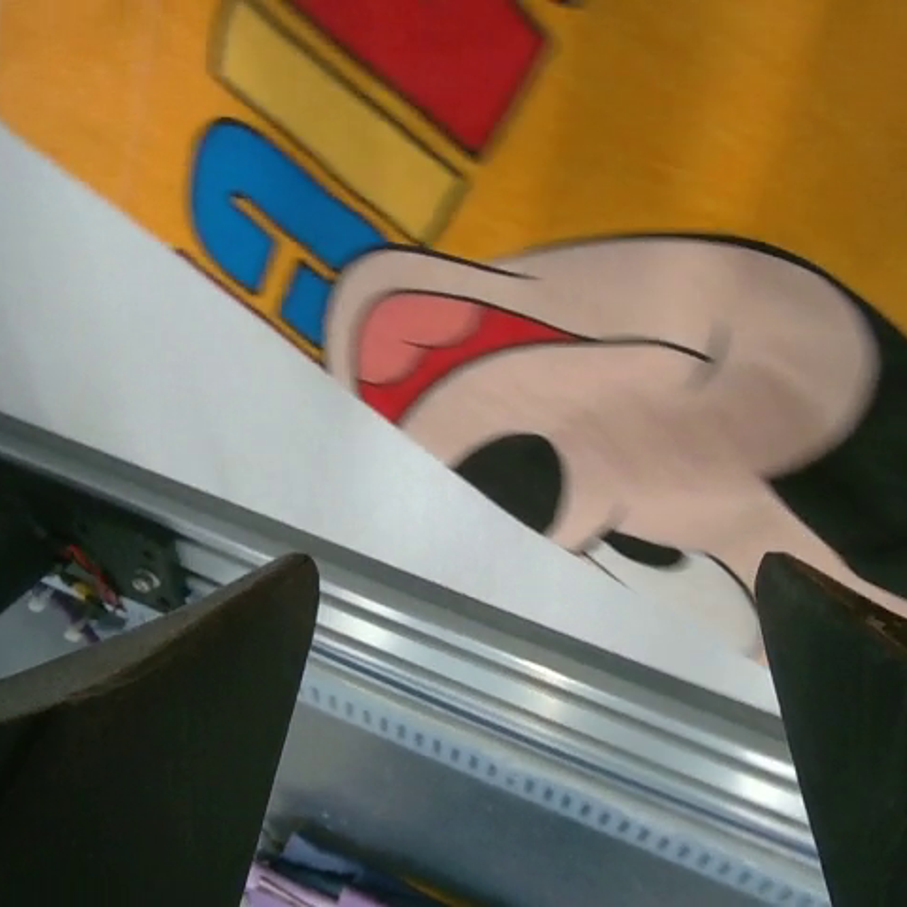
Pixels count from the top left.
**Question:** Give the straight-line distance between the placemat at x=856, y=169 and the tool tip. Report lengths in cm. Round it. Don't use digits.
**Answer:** eleven centimetres

